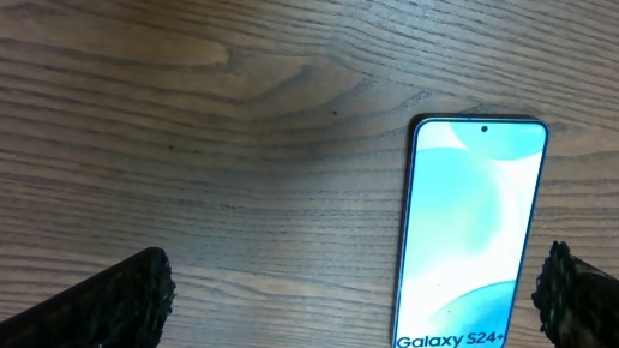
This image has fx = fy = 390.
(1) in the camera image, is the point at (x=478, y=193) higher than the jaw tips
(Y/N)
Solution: Y.
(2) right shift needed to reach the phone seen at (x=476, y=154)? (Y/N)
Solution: Y.
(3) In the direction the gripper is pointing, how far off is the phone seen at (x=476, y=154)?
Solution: About 11 cm along the axis.
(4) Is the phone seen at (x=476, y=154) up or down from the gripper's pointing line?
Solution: It's down in the gripper's frame.
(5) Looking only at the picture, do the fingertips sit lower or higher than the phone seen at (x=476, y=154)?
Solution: The fingertips are lower in the picture.
